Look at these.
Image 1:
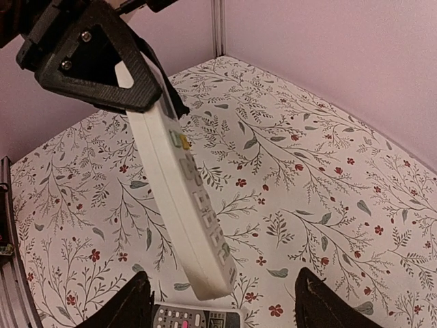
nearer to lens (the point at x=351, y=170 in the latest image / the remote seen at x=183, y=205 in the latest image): remote seen at x=183, y=205 in the latest image
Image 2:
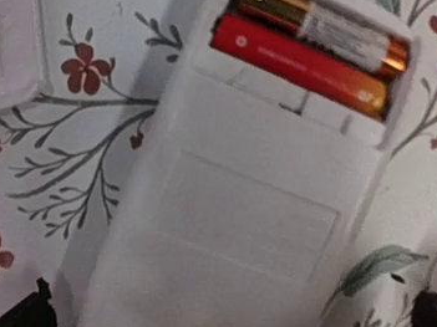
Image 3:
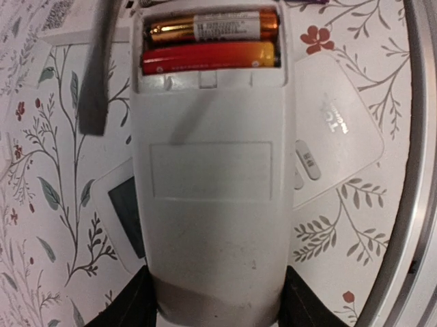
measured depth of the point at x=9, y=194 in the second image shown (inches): 4.1
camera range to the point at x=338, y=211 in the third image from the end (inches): 12.6
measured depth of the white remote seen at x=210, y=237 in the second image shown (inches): 3.6
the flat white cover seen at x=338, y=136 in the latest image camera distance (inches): 3.4
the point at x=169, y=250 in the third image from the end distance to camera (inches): 11.5
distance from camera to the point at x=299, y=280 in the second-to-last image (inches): 3.7
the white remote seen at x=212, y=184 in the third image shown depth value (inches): 2.9
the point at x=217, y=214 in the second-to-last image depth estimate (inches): 3.6
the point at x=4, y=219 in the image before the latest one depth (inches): 4.1
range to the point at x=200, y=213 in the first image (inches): 4.5
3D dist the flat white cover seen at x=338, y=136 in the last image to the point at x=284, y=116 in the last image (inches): 1.4
